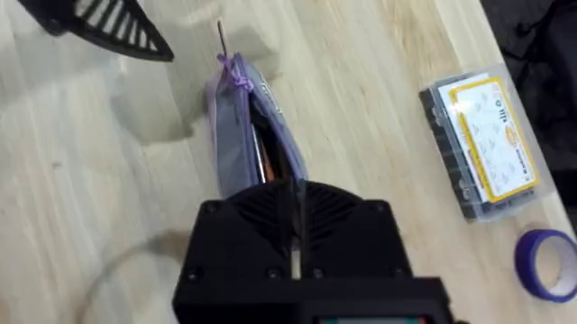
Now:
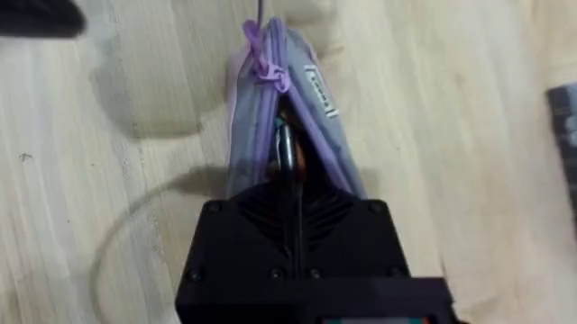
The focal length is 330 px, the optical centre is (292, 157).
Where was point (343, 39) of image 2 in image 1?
[281, 67]
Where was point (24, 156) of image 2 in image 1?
[55, 165]
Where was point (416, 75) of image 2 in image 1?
[333, 88]
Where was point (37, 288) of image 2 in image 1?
[71, 265]
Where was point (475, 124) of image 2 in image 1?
[377, 117]
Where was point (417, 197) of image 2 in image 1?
[346, 170]
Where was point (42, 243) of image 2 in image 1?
[73, 230]
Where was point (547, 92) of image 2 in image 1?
[419, 93]
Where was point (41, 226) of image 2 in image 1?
[71, 217]
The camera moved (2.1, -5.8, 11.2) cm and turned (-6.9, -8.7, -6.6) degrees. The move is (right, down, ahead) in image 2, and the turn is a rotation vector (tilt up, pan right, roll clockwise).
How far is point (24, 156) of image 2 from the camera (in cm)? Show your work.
In image 1: (55, 165)
Lens distortion: small
Corrected for the turn = (55, 165) rotated by (6.9, 8.7, 6.6) degrees = (125, 104)
Disparity in x = 125 - 24 = 101 px
Pixels from centre = 125 - 292 = -167 px
Depth = (focal length × move right - pixels from centre × move ahead) / disparity = (330 × 2.1 - (-167) × 11.2) / 101 = (693 - (-1870.4)) / 101 = 2563.4 / 101 = 25.4 cm
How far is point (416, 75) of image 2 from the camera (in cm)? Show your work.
In image 1: (333, 88)
Lens distortion: small
Corrected for the turn = (333, 88) rotated by (6.9, 8.7, 6.6) degrees = (398, 51)
Disparity in y = 51 - 75 = -24 px
Pixels from centre = 51 - 157 = -106 px
Depth = (focal length × move down - pixels from centre × move ahead) / disparity = (330 × (-5.8) - (-106) × 11.2) / (-24) = (-1914 - (-1187.2)) / (-24) = -726.8 / (-24) = 30.3 cm
